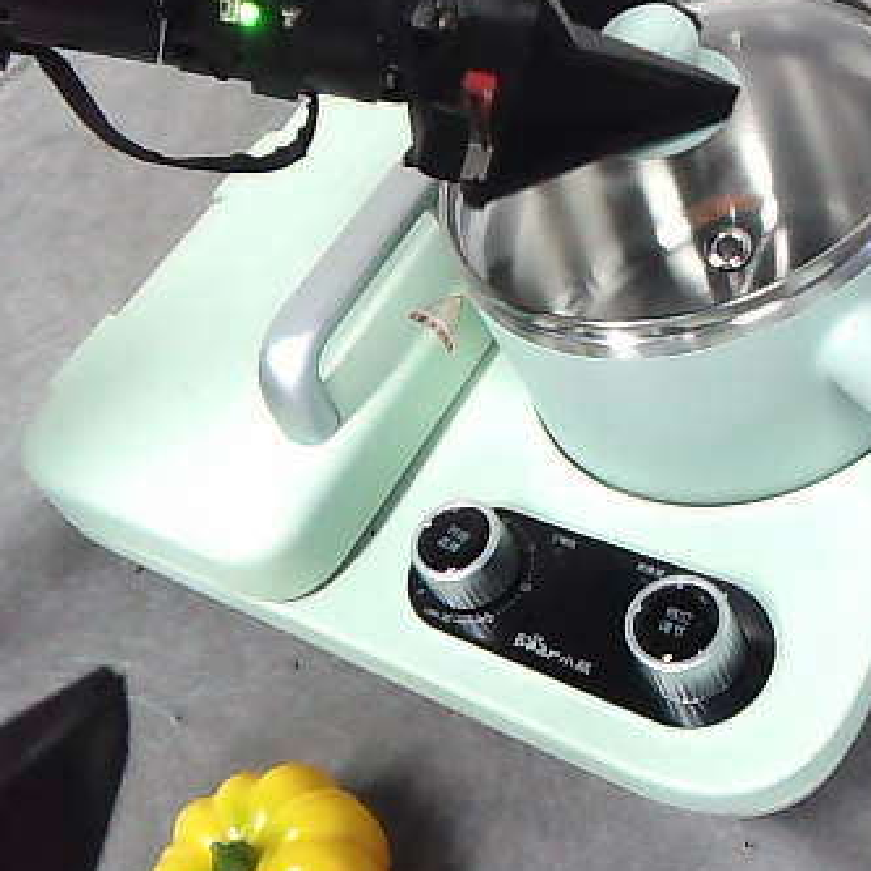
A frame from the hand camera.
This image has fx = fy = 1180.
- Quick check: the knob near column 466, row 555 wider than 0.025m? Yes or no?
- Yes.
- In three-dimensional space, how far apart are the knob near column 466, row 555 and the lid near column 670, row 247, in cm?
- 12.5cm.
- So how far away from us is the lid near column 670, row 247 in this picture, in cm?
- 39.8cm.
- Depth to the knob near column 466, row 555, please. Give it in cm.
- 39.4cm.
